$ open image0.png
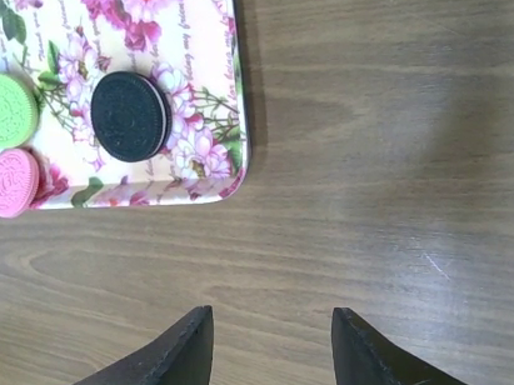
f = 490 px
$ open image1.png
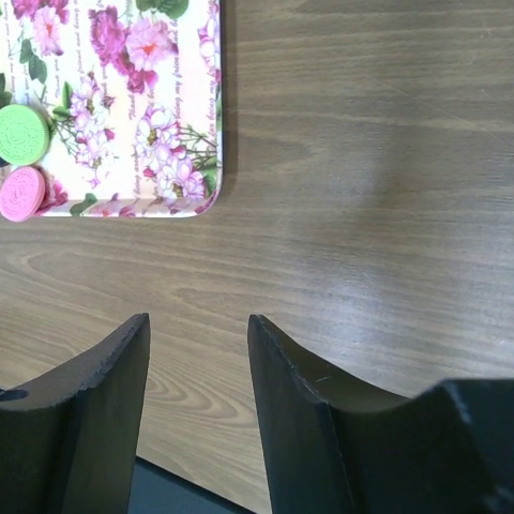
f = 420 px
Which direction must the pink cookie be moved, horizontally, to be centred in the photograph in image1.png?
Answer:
right
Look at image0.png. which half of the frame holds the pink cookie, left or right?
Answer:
left
